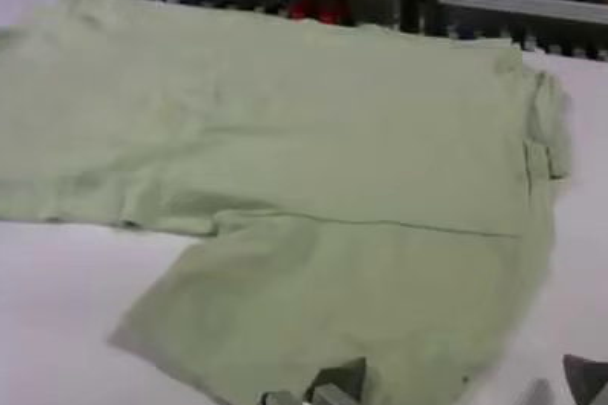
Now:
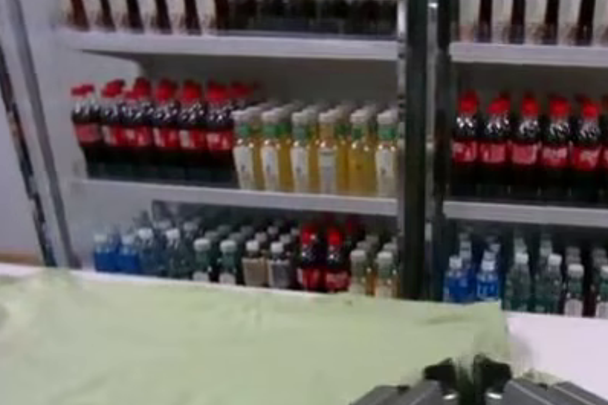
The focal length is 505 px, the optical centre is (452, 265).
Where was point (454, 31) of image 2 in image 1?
out of view
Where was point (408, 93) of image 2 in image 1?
out of view
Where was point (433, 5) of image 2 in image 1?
out of view
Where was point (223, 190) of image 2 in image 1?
out of view
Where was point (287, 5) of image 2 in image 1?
out of view
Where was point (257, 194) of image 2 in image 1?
out of view
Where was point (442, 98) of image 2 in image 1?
out of view
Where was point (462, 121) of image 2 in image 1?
out of view
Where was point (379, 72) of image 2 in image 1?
out of view
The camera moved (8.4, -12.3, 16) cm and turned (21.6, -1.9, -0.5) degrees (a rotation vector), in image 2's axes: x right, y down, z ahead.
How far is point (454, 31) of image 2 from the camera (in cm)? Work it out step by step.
In image 1: out of view, so can't triangulate
Estimated depth: about 115.1 cm
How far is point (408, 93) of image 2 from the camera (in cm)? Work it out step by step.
In image 1: out of view, so can't triangulate
Estimated depth: about 107.1 cm
